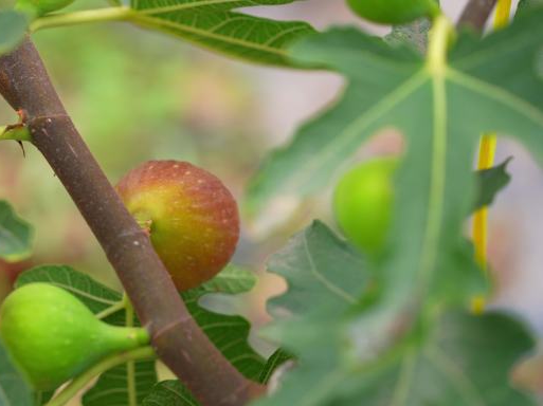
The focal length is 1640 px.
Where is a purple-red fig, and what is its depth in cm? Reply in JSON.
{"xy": [183, 218], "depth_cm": 57.4}
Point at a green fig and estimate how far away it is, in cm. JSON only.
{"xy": [58, 334], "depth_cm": 51.7}
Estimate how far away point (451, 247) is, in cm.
42.3
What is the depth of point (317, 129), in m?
0.448
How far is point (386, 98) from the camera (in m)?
0.451
